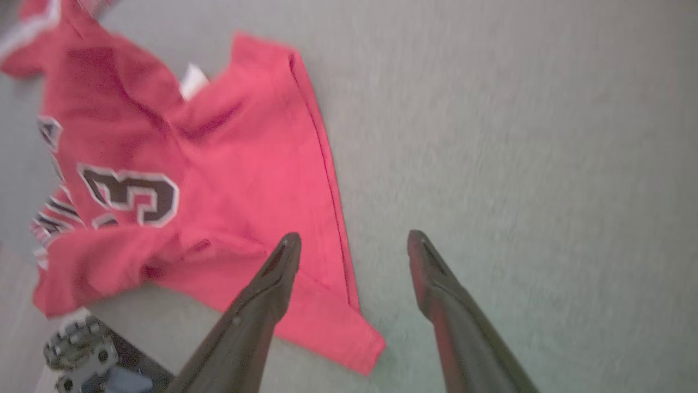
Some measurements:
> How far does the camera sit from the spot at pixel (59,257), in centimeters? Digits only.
20.5
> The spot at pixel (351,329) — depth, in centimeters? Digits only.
17.4
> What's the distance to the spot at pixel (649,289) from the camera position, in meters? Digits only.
0.151
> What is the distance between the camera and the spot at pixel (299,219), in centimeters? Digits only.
19.8
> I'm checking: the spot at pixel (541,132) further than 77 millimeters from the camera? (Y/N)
Y.
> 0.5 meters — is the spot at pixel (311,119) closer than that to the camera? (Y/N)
Y.
